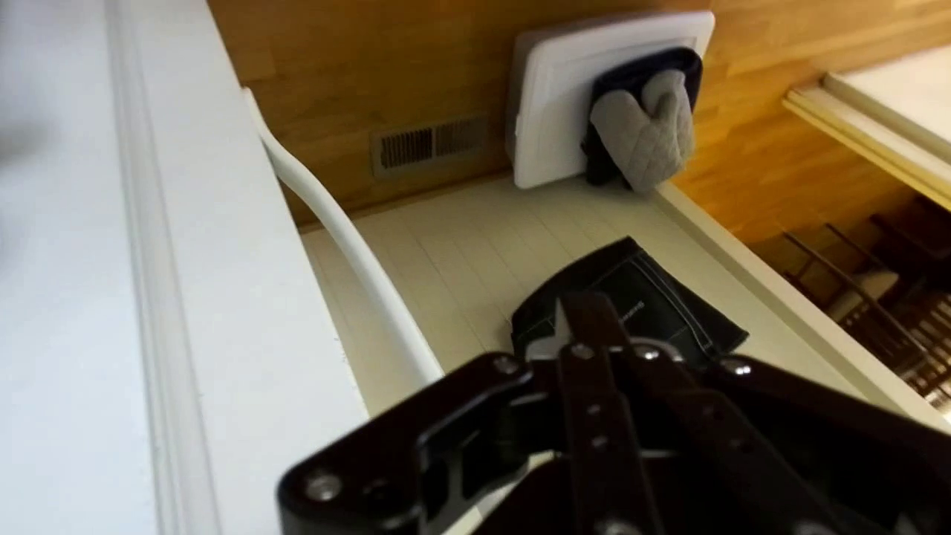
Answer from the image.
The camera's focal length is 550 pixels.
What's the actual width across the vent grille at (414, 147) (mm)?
Best guess: 95mm.
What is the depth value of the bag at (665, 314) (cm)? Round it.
Roughly 108cm from the viewpoint.
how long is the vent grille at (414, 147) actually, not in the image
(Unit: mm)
About 295mm.
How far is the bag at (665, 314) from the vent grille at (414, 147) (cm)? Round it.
roughly 69cm
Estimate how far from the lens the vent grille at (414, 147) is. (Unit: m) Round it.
Approximately 1.32m.
